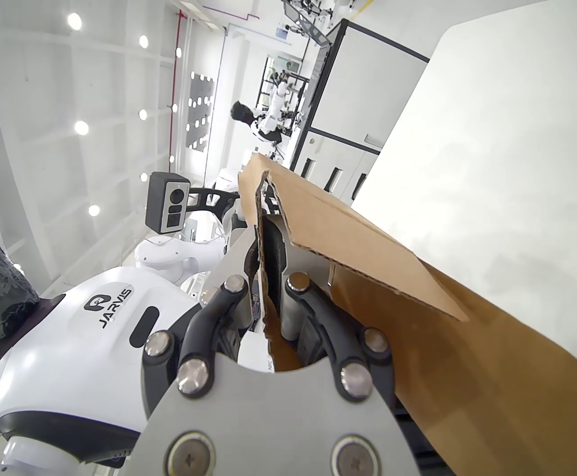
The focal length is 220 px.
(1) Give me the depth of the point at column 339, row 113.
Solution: 814 millimeters.
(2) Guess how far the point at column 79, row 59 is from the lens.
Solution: 3228 millimeters.
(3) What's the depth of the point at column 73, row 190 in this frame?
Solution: 3702 millimeters.
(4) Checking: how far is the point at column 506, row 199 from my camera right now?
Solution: 283 millimeters.
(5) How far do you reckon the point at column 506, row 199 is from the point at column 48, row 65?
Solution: 5067 millimeters.
